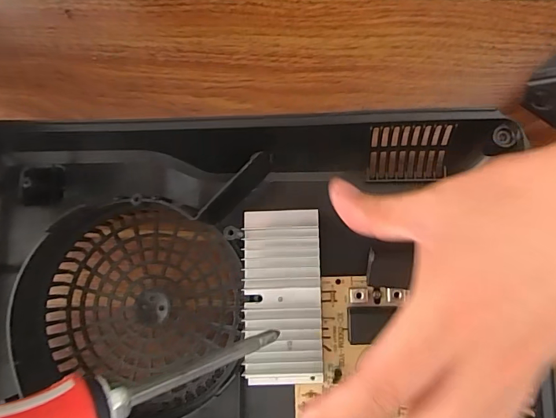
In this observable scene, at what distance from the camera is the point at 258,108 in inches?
11.13

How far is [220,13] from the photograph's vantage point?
29.4 cm

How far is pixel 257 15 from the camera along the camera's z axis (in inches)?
11.42

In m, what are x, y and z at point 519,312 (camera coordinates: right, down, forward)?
(0.083, 0.035, 0.130)

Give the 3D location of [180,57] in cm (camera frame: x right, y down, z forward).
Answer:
(-6.8, -10.8, 29.6)

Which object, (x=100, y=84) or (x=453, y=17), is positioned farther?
(x=100, y=84)

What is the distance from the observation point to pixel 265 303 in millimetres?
239

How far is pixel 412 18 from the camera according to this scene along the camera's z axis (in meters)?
0.274

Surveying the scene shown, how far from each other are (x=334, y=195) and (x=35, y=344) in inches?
7.75

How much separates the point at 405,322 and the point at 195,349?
0.506 feet

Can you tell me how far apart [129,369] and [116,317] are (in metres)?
0.033

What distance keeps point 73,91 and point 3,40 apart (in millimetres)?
73

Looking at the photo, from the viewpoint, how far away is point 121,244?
0.276 metres

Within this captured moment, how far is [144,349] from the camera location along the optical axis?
263 millimetres

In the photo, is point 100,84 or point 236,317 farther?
point 100,84

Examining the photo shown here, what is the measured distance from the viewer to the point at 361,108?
0.892 ft

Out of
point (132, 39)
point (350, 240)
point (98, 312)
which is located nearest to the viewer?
point (350, 240)

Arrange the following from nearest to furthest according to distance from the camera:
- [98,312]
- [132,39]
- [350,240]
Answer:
1. [350,240]
2. [98,312]
3. [132,39]

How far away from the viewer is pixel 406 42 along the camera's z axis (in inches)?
10.72

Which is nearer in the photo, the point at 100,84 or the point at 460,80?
the point at 460,80

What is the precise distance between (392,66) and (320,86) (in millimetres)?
52

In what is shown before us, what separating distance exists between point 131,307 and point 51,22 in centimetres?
21.6

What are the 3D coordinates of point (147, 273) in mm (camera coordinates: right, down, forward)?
(-83, 41, 272)
